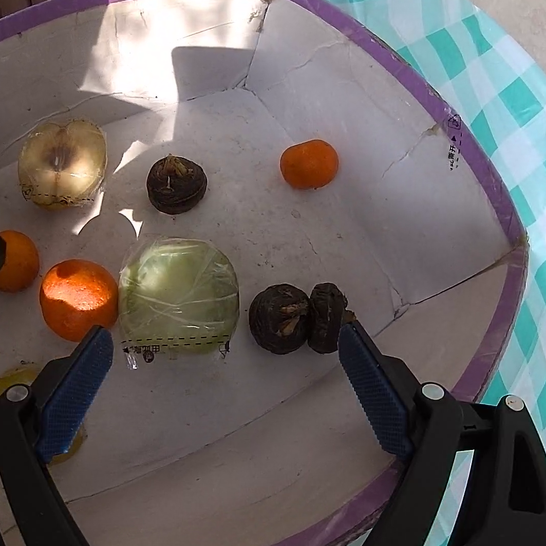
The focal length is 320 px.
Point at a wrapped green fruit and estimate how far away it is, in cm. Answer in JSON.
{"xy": [179, 293], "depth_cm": 15.2}
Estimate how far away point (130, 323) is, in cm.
14.6
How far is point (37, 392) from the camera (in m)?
0.069
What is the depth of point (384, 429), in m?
0.068
